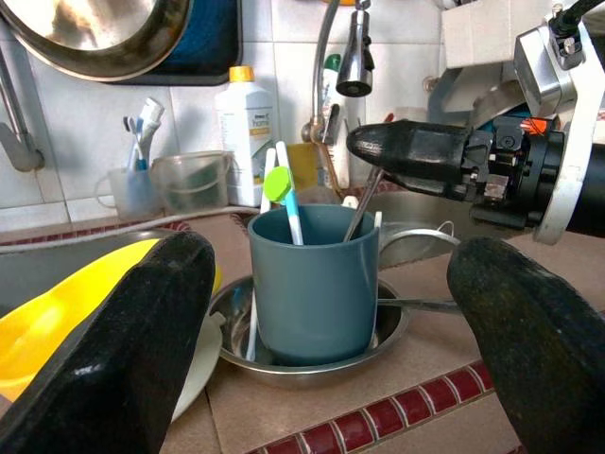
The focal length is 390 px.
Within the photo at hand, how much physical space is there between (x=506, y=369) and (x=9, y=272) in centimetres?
65.0

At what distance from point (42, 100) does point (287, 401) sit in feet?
1.97

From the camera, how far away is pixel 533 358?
0.226 ft

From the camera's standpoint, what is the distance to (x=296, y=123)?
2.437ft

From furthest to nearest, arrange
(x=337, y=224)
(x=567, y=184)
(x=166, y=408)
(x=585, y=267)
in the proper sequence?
(x=585, y=267)
(x=337, y=224)
(x=567, y=184)
(x=166, y=408)

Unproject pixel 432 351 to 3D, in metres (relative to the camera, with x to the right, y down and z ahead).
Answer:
(0.087, 0.086, 0.258)

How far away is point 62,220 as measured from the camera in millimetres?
626

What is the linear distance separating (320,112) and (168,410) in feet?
2.27

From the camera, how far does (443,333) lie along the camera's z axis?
27.6cm

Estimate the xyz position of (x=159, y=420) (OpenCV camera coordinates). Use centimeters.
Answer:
(-2.7, 3.6, 7.0)

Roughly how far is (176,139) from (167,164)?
110 millimetres

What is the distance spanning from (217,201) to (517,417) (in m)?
0.56

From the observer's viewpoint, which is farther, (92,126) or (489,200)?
(92,126)

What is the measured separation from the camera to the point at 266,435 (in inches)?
7.90

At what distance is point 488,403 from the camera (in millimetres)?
237

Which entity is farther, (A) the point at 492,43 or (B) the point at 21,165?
(A) the point at 492,43

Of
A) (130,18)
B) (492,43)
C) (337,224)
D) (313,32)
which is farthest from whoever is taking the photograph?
(313,32)

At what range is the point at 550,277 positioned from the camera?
7.4 cm

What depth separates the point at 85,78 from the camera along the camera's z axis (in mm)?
566

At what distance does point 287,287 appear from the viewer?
8.54 inches

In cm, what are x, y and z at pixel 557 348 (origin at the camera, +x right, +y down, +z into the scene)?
(4.2, 2.1, 6.3)

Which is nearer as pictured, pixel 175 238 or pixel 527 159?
pixel 175 238
